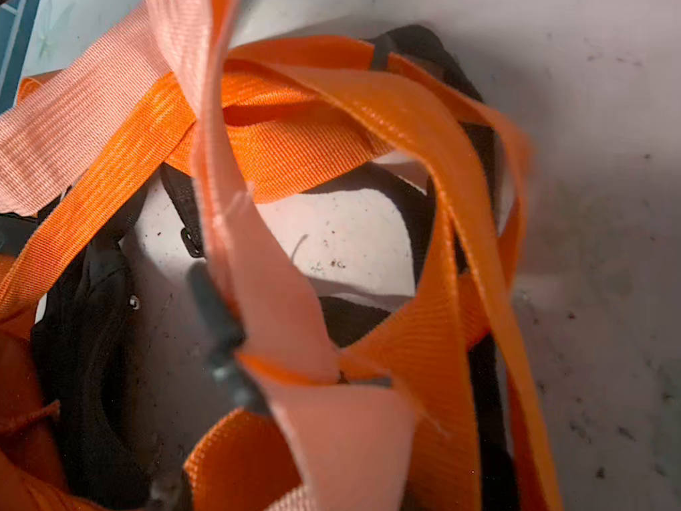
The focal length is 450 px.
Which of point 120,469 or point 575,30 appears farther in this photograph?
point 120,469

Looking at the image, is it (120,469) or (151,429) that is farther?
(151,429)

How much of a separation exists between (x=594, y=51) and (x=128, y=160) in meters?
0.184

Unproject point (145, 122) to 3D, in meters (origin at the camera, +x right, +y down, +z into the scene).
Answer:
(-0.088, -0.055, 0.189)

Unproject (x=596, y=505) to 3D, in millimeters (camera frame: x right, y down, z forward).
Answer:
(64, 59, 131)

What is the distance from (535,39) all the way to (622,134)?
0.136 feet

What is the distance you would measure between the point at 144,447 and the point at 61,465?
45 mm

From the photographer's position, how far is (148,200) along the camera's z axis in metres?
0.270

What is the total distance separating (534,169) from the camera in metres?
0.151

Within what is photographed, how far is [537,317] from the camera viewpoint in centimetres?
14.5

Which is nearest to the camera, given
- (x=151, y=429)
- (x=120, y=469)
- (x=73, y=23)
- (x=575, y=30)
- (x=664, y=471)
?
(x=664, y=471)

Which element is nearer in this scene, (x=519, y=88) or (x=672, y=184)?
(x=672, y=184)

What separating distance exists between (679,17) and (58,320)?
320 mm

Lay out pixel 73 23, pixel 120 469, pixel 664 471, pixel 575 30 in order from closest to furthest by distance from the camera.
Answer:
pixel 664 471, pixel 575 30, pixel 120 469, pixel 73 23

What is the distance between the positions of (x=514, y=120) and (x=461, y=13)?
4.8 cm

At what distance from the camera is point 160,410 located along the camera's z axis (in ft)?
0.759

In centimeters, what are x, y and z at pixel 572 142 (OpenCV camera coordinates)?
(6.8, -3.2, 14.7)

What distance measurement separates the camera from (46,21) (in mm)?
457

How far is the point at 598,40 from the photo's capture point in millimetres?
147

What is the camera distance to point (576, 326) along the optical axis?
0.458ft

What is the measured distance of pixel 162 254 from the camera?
25.3 centimetres

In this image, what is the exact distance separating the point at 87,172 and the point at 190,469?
6.09 inches

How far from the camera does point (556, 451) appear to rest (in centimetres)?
13.7
